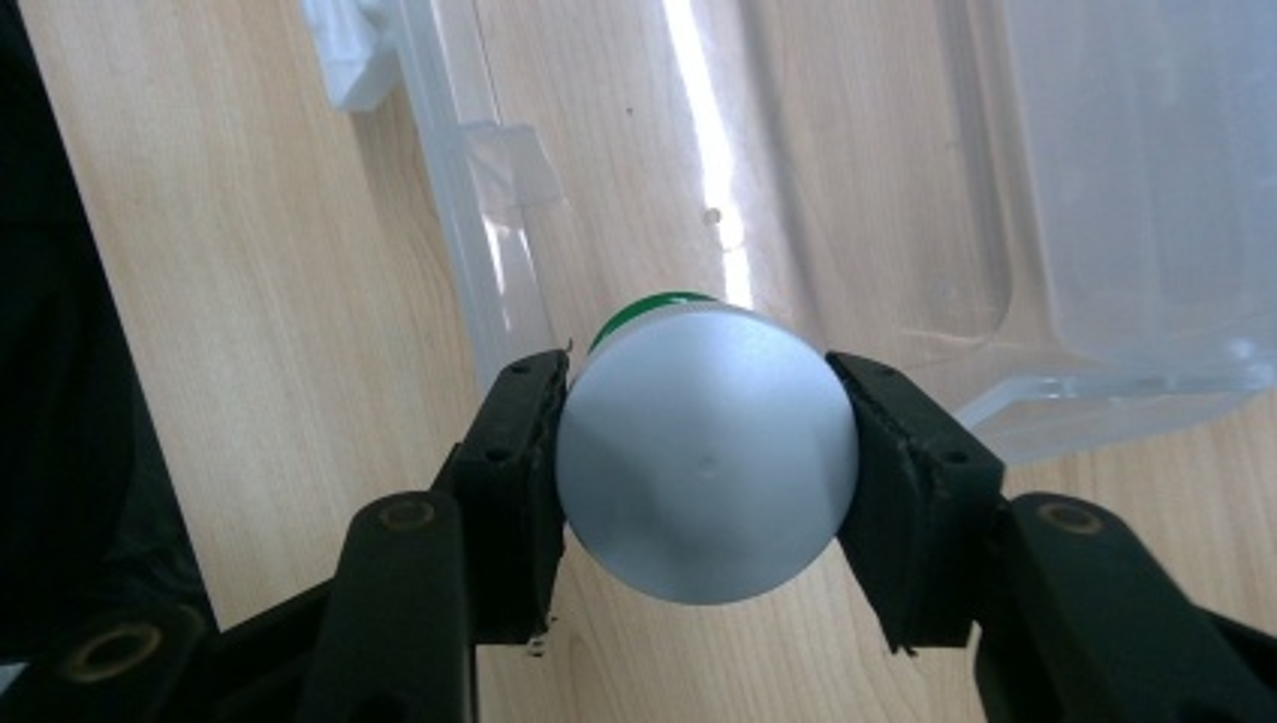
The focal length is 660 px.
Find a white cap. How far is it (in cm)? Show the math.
Location: (706, 429)
Endpoints: (572, 388), (839, 522)
Size in pixels = √((839 - 572)² + (522 - 388)²) = 299 px
Real size ≈ 4.0 cm
Distance from the camera = focal length × real size / size in pixels = 660 × 4.0 / 299 = 8.8 cm
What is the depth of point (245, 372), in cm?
24.2
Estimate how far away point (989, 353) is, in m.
0.250
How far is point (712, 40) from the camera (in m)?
0.236
